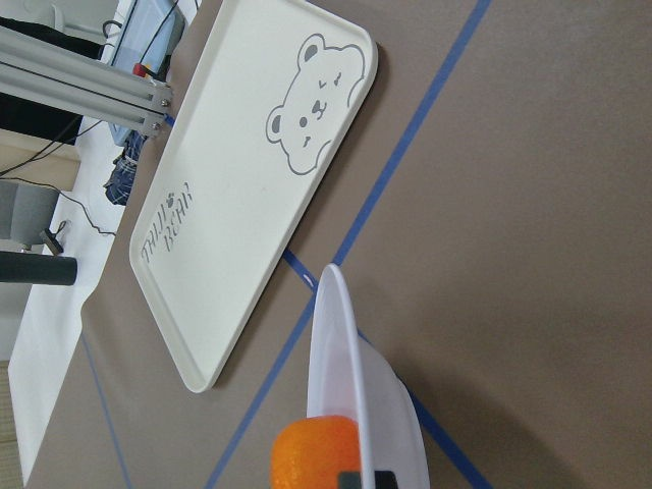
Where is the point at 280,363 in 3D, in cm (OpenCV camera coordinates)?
(-4.0, 10.3, 40.2)

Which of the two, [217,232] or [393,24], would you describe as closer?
[393,24]

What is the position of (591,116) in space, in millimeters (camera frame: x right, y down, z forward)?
(139, -66, 247)

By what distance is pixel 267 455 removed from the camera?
1.316ft

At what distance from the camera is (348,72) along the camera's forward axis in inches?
14.87

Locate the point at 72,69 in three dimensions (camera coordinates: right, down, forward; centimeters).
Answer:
(-28.7, -19.6, 53.0)

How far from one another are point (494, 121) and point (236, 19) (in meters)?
0.349

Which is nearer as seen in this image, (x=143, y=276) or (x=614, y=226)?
(x=614, y=226)

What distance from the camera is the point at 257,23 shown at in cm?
48.4

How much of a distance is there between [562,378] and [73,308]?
1.143m

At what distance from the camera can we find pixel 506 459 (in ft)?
0.845

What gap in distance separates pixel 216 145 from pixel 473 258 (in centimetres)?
33.2

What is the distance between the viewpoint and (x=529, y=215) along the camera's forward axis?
26.4 cm

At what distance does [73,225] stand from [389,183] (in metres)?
1.093

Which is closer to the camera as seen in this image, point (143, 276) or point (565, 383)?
point (565, 383)

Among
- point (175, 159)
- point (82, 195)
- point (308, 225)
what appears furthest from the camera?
point (82, 195)

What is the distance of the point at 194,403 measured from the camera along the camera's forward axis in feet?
1.614

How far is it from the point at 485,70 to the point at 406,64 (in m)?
0.065

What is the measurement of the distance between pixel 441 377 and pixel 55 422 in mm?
762

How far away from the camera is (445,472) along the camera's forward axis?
282mm

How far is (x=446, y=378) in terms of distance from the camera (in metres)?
0.289

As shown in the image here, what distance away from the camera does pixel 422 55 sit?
0.330 meters

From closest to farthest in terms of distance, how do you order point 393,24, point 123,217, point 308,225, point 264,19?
point 393,24, point 308,225, point 264,19, point 123,217
